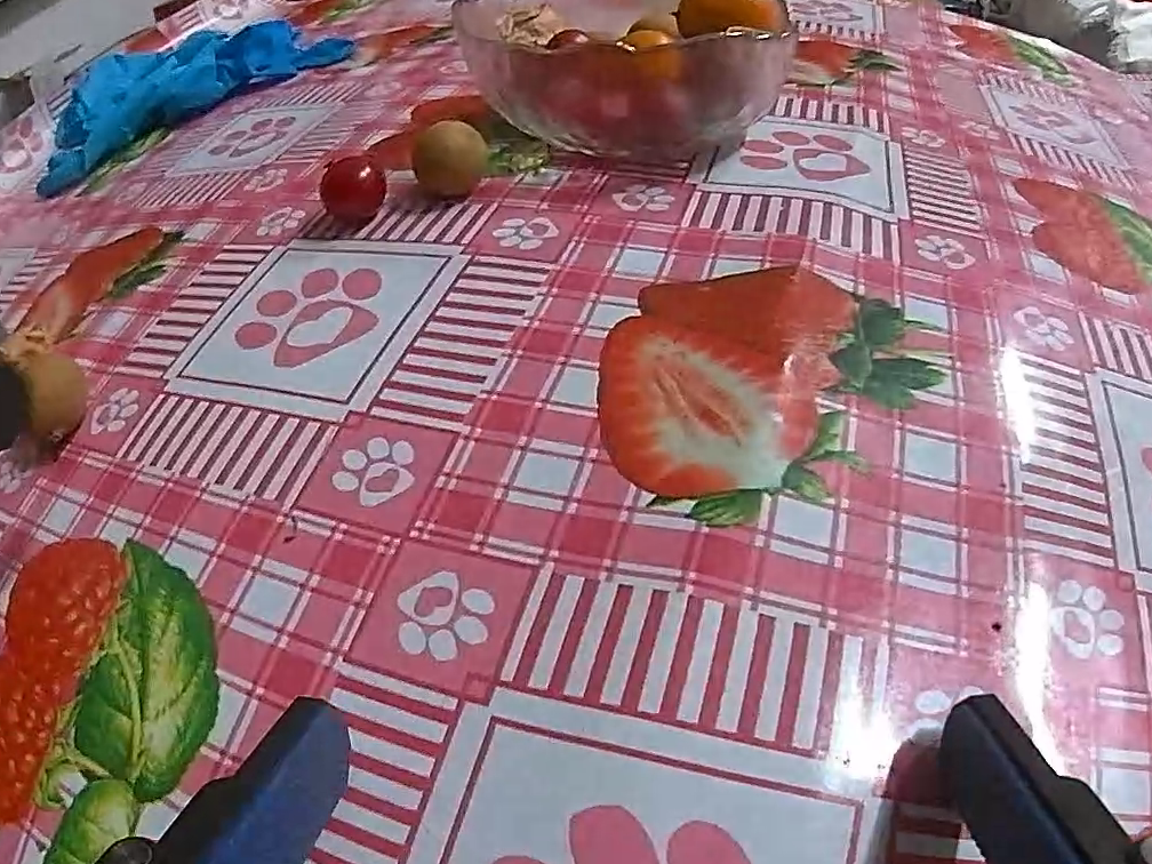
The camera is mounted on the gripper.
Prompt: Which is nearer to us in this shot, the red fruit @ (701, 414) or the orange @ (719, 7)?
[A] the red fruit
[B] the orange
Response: [A]

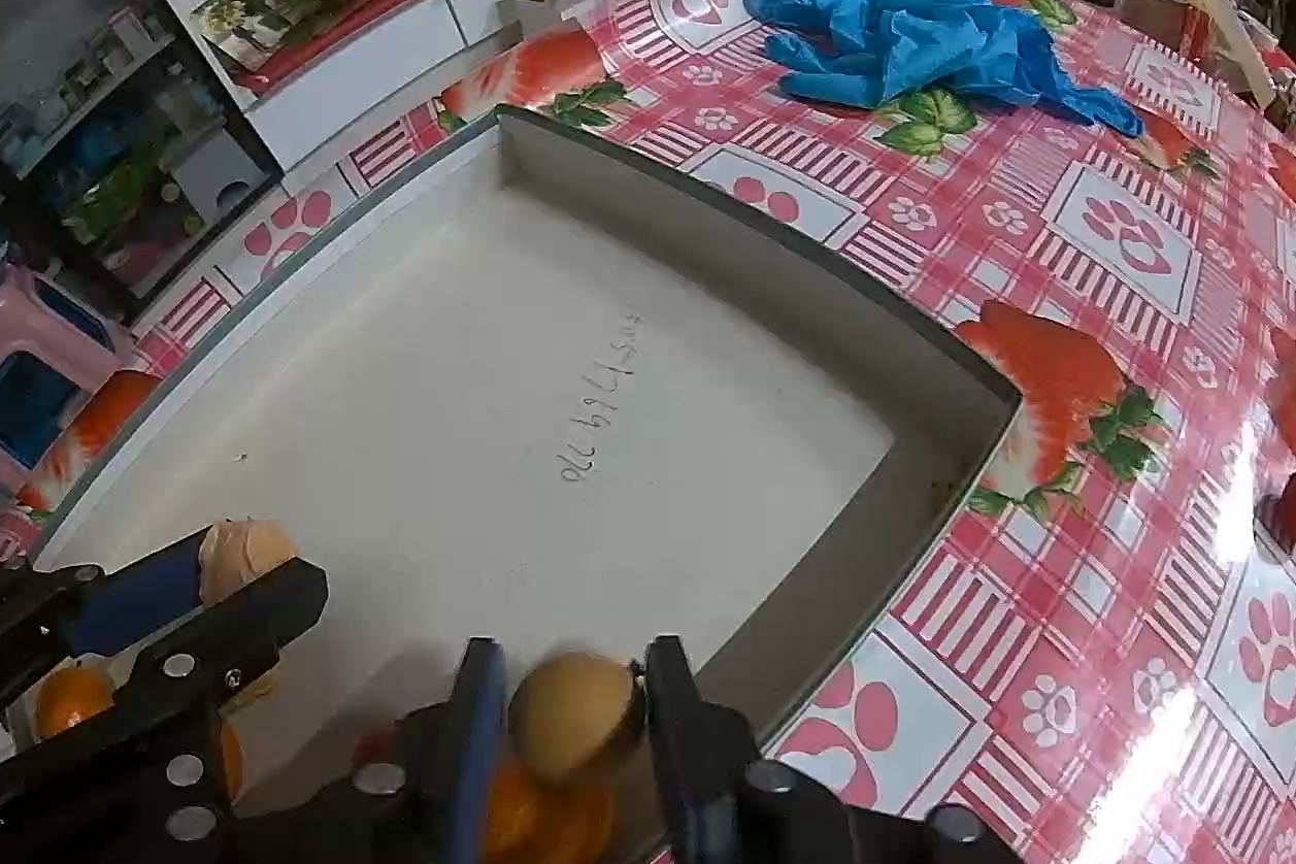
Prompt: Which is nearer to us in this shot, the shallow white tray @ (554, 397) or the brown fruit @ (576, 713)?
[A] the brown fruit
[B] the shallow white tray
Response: [A]

